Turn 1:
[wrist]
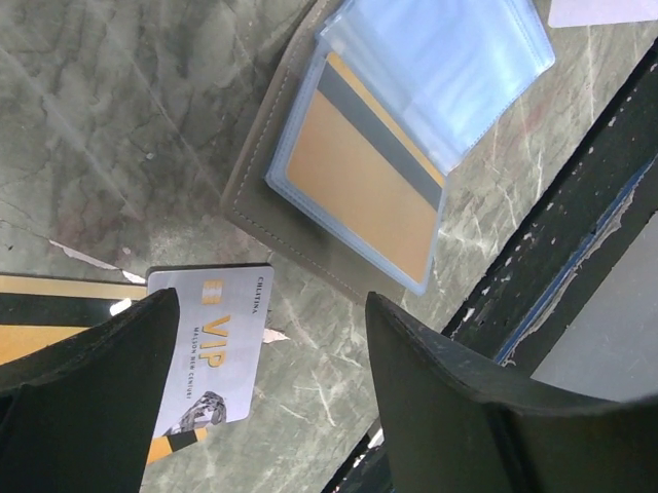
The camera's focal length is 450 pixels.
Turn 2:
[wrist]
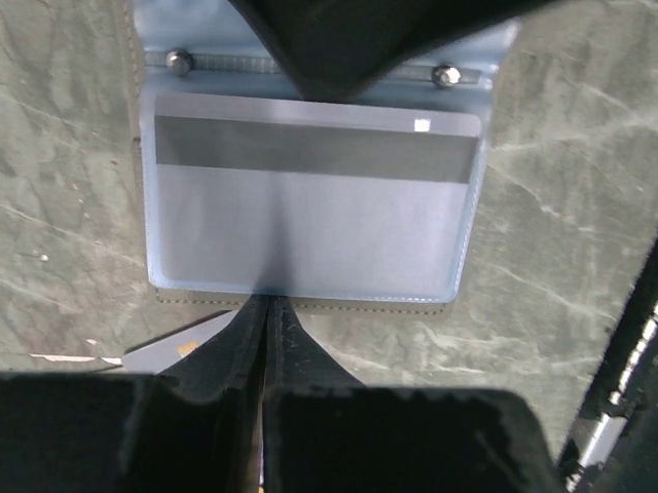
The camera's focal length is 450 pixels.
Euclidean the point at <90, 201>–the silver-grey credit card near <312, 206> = 7 cm
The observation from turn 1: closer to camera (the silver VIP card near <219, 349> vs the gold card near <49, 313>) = The gold card
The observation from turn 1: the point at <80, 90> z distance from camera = 13 cm
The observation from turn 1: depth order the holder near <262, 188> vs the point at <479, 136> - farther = The point at <479, 136>
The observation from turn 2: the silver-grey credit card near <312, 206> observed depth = 13 cm
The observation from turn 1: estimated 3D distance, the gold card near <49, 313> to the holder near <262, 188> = 9 cm
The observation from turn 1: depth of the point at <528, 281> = 31 cm
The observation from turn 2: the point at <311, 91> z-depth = 11 cm
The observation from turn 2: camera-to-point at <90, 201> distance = 14 cm
